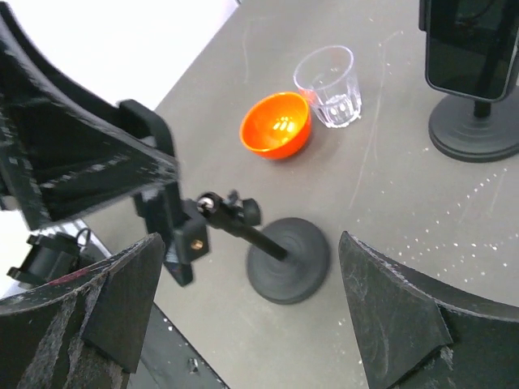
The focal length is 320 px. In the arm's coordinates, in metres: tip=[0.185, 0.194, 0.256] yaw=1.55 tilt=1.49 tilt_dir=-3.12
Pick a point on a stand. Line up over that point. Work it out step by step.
Stand: at (469, 131)
Spot straight below the gripper: (361, 336)
Offset right in the image ≈ 0.167 m
Offset up in the image ≈ 0.205 m
Image right, in the arm's axes = (cos(yaw), sin(yaw)) = (cos(1.55), sin(1.55)) = (0.021, 1.000)
Image up, in the arm's axes = (-sin(yaw), cos(yaw)) = (-1.000, 0.021)
Move = offset right × image right + offset up × image up = 0.167 × (0.021, 1.000) + 0.205 × (-1.000, 0.021) = (-0.201, 0.171) m
New position = tip + move = (0.185, 0.194) + (-0.201, 0.171) = (-0.016, 0.365) m
Distance to move = √((-0.201)² + 0.171²) = 0.264 m
Lined up before moving (within 0.02 m)? 0.264 ≥ 0.02, so no
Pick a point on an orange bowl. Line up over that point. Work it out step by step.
Orange bowl: at (276, 126)
Spot straight below the gripper: (361, 336)
Offset right in the image ≈ -0.068 m
Offset up in the image ≈ 0.312 m
Image right, in the arm's axes = (cos(yaw), sin(yaw)) = (cos(1.55), sin(1.55)) = (0.021, 1.000)
Image up, in the arm's axes = (-sin(yaw), cos(yaw)) = (-1.000, 0.021)
Move = offset right × image right + offset up × image up = -0.068 × (0.021, 1.000) + 0.312 × (-1.000, 0.021) = (-0.313, -0.061) m
New position = tip + move = (0.185, 0.194) + (-0.313, -0.061) = (-0.128, 0.133) m
Distance to move = √((-0.313)² + (-0.061)²) = 0.319 m
Lined up before moving (within 0.02 m)? 0.319 ≥ 0.02, so no
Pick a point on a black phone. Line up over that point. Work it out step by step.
Black phone: at (471, 61)
Spot straight below the gripper: (361, 336)
Offset right in the image ≈ 0.155 m
Offset up in the image ≈ 0.177 m
Image right, in the arm's axes = (cos(yaw), sin(yaw)) = (cos(1.55), sin(1.55)) = (0.021, 1.000)
Image up, in the arm's axes = (-sin(yaw), cos(yaw)) = (-1.000, 0.021)
Move = offset right × image right + offset up × image up = 0.155 × (0.021, 1.000) + 0.177 × (-1.000, 0.021) = (-0.174, 0.159) m
New position = tip + move = (0.185, 0.194) + (-0.174, 0.159) = (0.011, 0.353) m
Distance to move = √((-0.174)² + 0.159²) = 0.236 m
Lined up before moving (within 0.02 m)? 0.236 ≥ 0.02, so no
